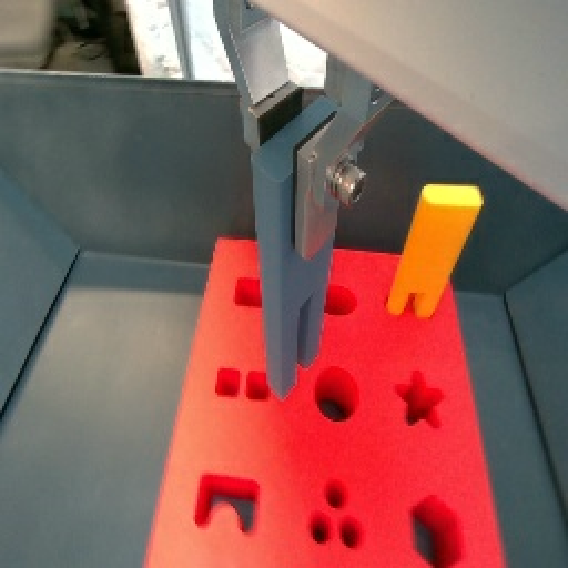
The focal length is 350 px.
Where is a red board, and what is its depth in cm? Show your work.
Pixel: (376, 453)
Endpoints: (180, 403), (473, 403)
Apparent span = 473 − 180 = 293 px
Real span ≈ 23.0 cm
Depth = focal length × real span / apparent span = 350 × 23.0 / 293 = 27.5 cm
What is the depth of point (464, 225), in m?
0.240
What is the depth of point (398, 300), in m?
0.299
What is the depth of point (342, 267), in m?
0.335
